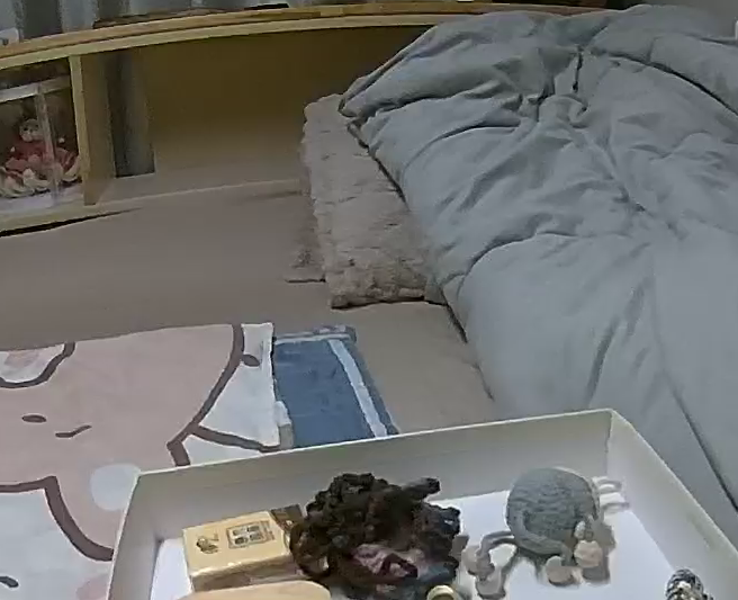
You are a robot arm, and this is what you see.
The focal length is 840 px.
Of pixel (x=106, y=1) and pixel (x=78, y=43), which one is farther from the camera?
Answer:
I'd go with pixel (x=106, y=1).
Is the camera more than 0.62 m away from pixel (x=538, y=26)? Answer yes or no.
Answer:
Yes.
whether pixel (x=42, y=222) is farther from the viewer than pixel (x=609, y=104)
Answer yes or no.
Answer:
Yes.
